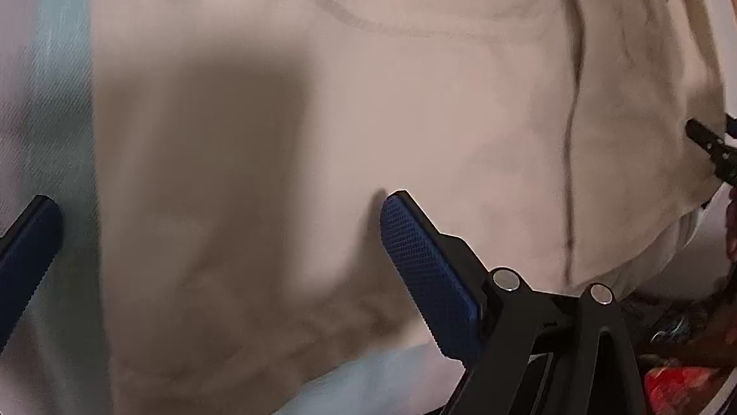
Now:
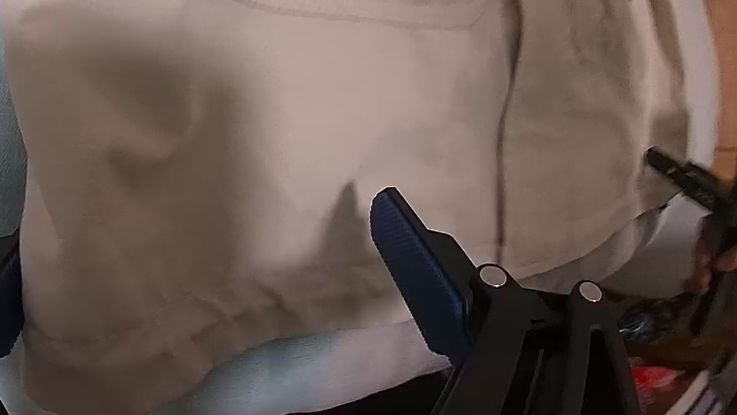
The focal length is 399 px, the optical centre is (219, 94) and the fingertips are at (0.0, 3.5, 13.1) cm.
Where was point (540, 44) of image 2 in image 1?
[597, 51]
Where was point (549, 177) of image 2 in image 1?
[608, 180]
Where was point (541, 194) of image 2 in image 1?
[602, 198]
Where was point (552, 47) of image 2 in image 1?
[606, 53]
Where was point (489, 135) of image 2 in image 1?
[558, 143]
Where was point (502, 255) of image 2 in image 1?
[572, 259]
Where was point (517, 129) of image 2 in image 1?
[581, 136]
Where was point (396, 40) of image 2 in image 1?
[479, 55]
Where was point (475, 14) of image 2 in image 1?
[544, 25]
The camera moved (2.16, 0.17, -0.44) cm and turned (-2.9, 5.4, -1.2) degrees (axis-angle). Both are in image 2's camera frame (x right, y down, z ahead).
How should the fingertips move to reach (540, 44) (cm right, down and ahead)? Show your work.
Same point in image 1: (597, 51)
Lens distortion: too large to triangulate
Depth ~ 15.4 cm
Right of the camera ~ 16.5 cm
Down from the camera ~ -2.6 cm
From the fingertips = (right, down, depth) - fingertips = (16.5, -2.6, 15.4) - (0.0, 3.5, 13.1) = (16.5, -6.1, 2.3) cm
Between the fingers? no
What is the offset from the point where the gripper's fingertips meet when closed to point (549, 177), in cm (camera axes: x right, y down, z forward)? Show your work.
Same point in image 1: (608, 180)
Lens distortion: too large to triangulate
Depth ~ 14.8 cm
Right of the camera ~ 16.9 cm
Down from the camera ~ 4.2 cm
From the fingertips = (right, down, depth) - fingertips = (16.9, 4.2, 14.8) - (0.0, 3.5, 13.1) = (16.9, 0.7, 1.7) cm
Between the fingers? no
